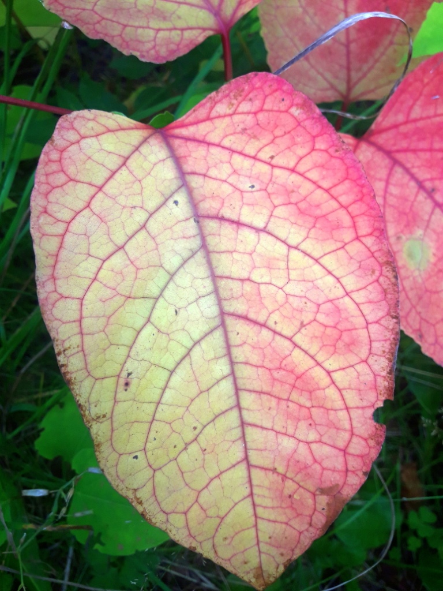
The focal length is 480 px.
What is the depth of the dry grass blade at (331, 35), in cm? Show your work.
Edge pixels: (396, 15), (320, 111)
Physical span ≈ 6.4 cm
Span in the image = sqrt((396 - 320)^2 + (111 - 15)^2) = 122 px
Distance from the camera = focal length * physical span / span in the image = 480 * 6.4 / 122 = 25.2 cm
